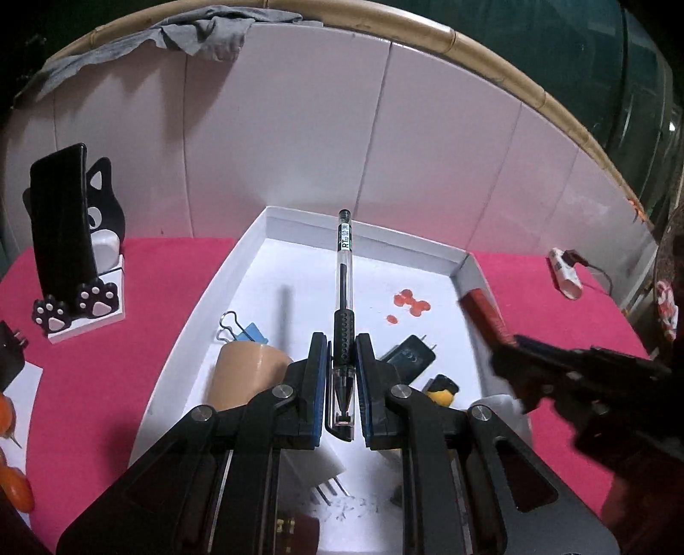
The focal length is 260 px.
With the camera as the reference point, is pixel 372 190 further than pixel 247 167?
Yes

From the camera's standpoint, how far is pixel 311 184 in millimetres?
271

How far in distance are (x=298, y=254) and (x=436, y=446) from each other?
10.08 inches

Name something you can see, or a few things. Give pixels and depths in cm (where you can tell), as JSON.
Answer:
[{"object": "black-and-white cat-shaped phone stand", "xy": [100, 239]}, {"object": "black charger", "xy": [408, 354], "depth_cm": 19.1}, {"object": "shallow white cardboard tray", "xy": [200, 308], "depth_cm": 16.9}, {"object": "pink desk", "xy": [128, 299], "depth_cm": 19.5}, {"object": "blue binder clip", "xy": [245, 331], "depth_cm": 18.7}, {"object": "tablecloth", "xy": [128, 325], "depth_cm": 17.7}]

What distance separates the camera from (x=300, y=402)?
7.6 centimetres

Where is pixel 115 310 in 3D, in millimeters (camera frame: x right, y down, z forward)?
(-197, 27, 170)

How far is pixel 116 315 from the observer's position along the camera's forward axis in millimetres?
171

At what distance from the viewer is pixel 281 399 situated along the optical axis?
7.5 cm

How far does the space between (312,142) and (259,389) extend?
227mm

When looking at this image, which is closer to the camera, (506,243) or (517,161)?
(517,161)

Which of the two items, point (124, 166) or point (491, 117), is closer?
point (124, 166)

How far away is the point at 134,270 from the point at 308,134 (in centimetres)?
23.3

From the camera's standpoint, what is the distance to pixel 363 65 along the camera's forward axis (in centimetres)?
19.2

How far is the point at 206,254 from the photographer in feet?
0.866

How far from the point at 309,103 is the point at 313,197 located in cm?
10.5

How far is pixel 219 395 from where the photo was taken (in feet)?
0.392

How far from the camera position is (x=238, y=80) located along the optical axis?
180 millimetres

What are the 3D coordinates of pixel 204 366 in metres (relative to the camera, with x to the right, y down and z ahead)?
(-0.100, 0.065, 0.172)
